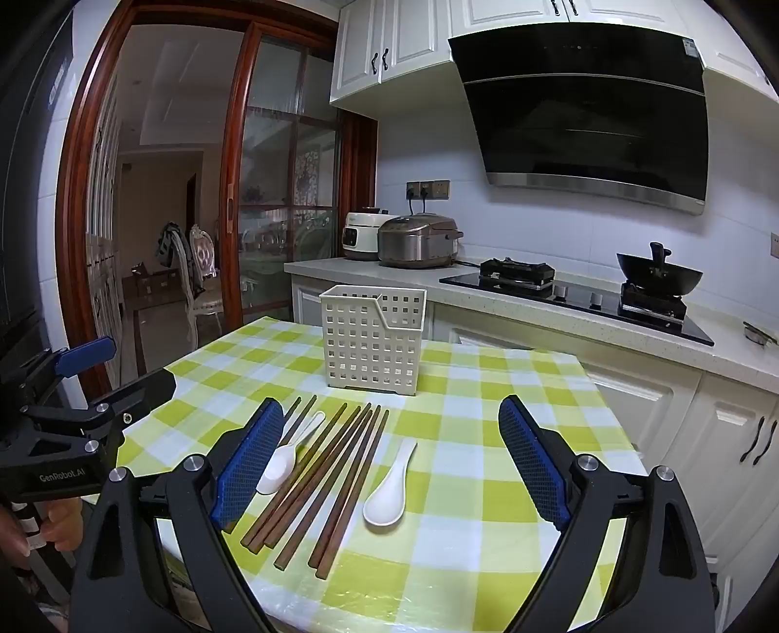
| the cream perforated utensil basket at x=371, y=328 est. width | 144 millimeters |
| distance between the cream perforated utensil basket at x=371, y=328 and the chopstick at x=331, y=550 | 294 millimeters |
| point-to-point distance the white utensil at x=280, y=467–the yellow-green checked cloth at x=466, y=552 | 199 millimeters |
